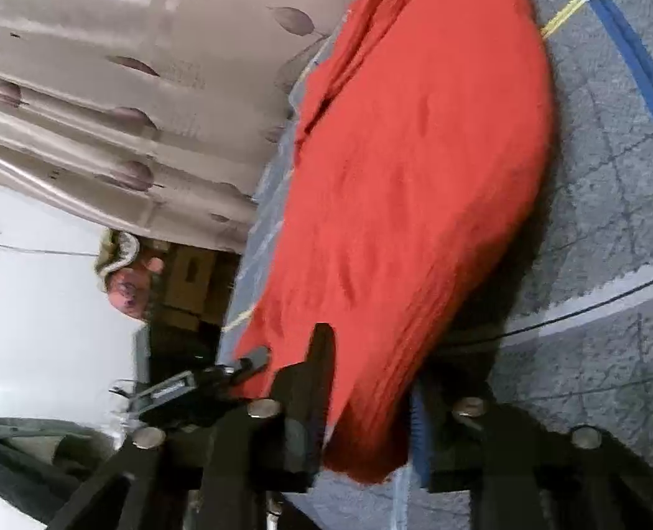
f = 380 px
pixel column 165, row 233 depth (feet) = 4.2
estimated 3D distance, pixel column 68, row 225 to pixel column 165, row 233 (feet) = 2.7
Euclidean distance pixel column 82, row 355 to pixel column 612, row 238 (feet) = 6.5
depth reading for pixel column 503, row 232 (feet) = 0.3
